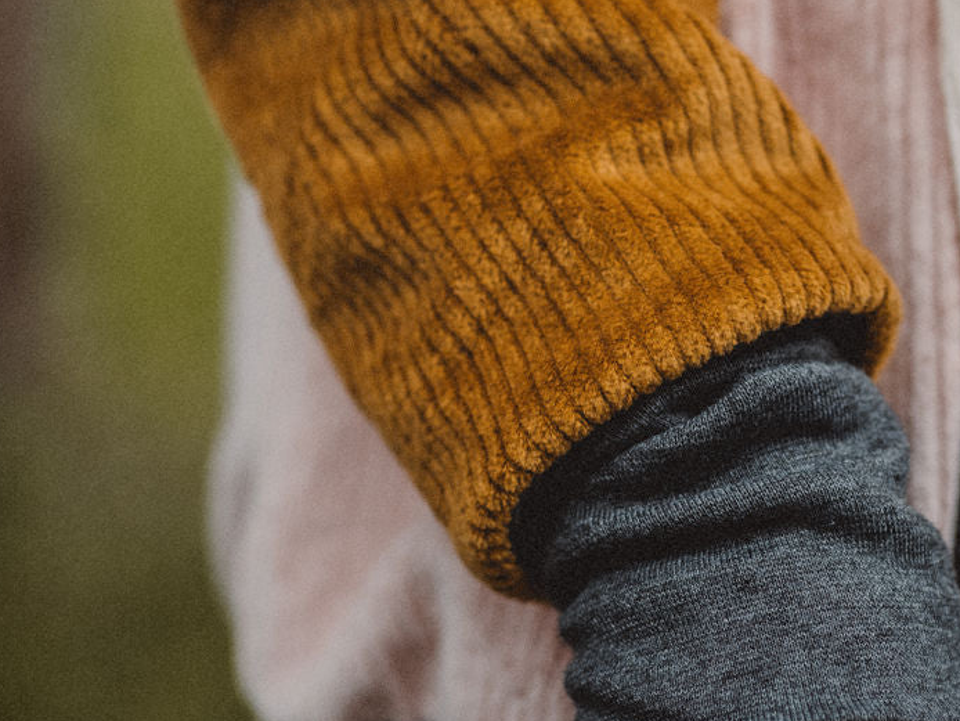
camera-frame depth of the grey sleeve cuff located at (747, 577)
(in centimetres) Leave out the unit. 34.4
